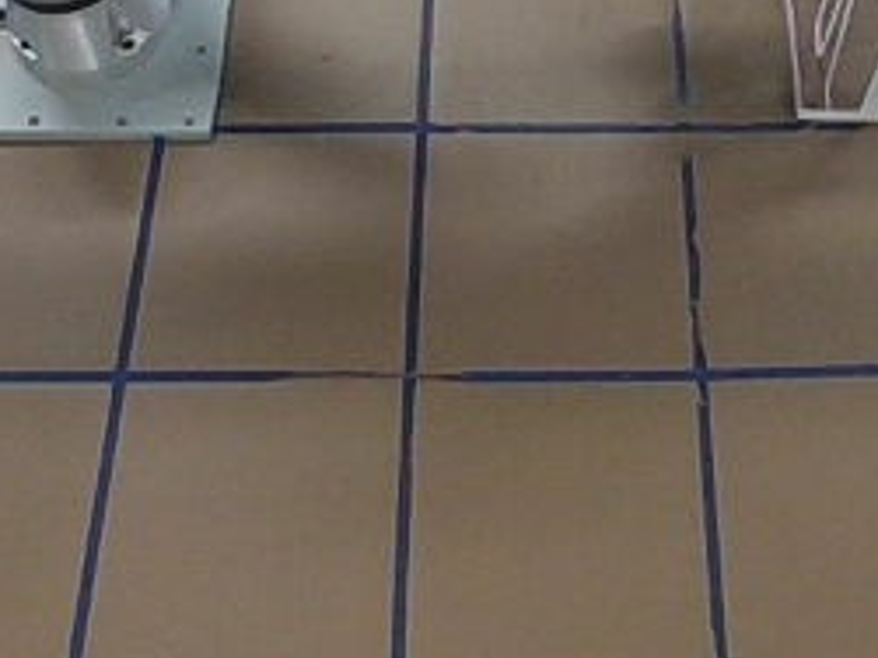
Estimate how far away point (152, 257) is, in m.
1.12
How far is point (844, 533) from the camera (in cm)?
99.7
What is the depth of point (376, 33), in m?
1.24
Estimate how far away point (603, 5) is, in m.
1.25
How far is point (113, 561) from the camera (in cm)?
99.0
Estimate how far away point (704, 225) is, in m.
1.13
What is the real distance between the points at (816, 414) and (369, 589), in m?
0.38
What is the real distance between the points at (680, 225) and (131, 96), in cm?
51.5
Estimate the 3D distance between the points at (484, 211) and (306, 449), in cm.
25.8
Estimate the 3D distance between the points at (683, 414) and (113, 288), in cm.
49.5
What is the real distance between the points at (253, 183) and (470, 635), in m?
0.44
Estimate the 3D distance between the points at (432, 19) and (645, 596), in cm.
57.3
